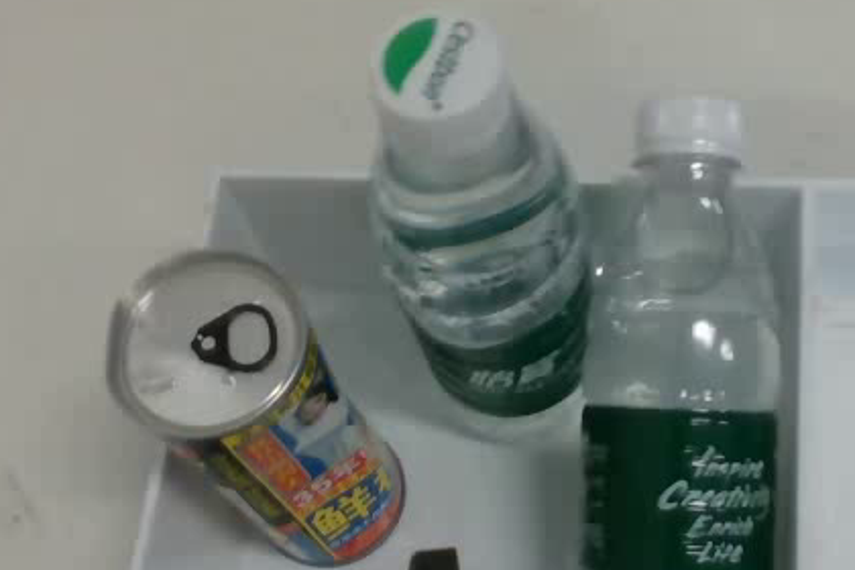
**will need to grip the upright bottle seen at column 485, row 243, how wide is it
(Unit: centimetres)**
around 5.4 centimetres

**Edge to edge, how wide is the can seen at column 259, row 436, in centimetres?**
around 4.8 centimetres

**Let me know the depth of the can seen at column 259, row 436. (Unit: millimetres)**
around 324 millimetres

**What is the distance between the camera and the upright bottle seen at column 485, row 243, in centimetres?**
around 30.7 centimetres

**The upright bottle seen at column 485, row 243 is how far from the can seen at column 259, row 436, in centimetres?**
around 7.9 centimetres

